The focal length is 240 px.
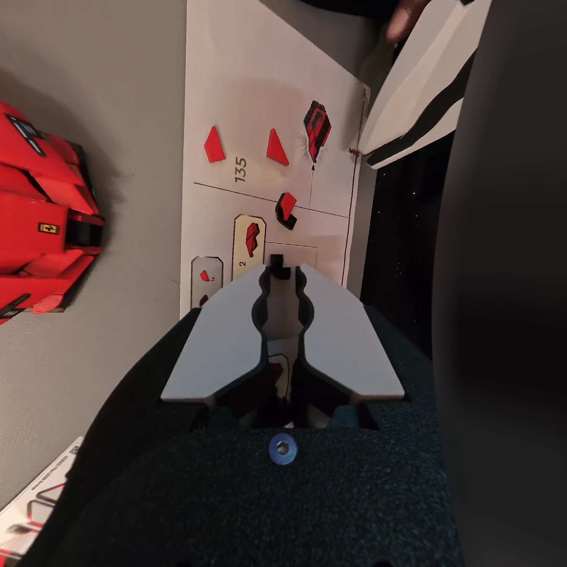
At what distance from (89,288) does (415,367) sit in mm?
127

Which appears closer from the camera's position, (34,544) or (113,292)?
(34,544)

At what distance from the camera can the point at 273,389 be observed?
14.5 centimetres

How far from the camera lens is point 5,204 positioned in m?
0.068

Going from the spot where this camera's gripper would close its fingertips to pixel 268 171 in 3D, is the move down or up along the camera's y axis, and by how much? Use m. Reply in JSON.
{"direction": "up", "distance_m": 0.057}

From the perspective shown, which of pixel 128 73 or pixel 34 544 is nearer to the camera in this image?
pixel 34 544

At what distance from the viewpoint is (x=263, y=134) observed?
13.3cm

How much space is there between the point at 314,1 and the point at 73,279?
7.51 inches

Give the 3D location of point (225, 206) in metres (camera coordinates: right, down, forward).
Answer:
(-0.031, -0.041, 0.128)

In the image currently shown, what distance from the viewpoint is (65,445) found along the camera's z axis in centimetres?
10.5

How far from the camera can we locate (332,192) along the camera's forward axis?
17.0 cm

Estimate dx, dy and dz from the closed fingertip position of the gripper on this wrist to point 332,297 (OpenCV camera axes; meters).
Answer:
(0.021, 0.015, -0.044)

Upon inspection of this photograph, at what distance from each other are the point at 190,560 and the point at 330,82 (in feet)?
0.699

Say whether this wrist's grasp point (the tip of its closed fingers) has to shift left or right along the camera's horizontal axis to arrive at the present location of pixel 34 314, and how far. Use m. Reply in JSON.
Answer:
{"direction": "left", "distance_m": 0.096}

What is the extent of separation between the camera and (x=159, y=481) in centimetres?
4.5

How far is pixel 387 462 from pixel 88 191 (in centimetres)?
12.6

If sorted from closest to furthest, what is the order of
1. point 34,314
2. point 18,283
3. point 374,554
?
point 374,554 < point 18,283 < point 34,314

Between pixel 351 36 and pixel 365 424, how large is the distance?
221 mm

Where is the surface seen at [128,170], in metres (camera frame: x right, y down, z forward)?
(-0.066, -0.048, 0.102)

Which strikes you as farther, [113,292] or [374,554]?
[113,292]

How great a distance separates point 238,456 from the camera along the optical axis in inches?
1.92

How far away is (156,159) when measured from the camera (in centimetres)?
10.7

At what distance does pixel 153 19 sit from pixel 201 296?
0.393ft

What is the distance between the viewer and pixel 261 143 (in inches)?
5.26

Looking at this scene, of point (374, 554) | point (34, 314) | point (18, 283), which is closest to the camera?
point (374, 554)

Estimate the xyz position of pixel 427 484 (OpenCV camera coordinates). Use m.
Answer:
(0.027, 0.038, 0.045)

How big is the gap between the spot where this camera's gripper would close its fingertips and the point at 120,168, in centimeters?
9.1
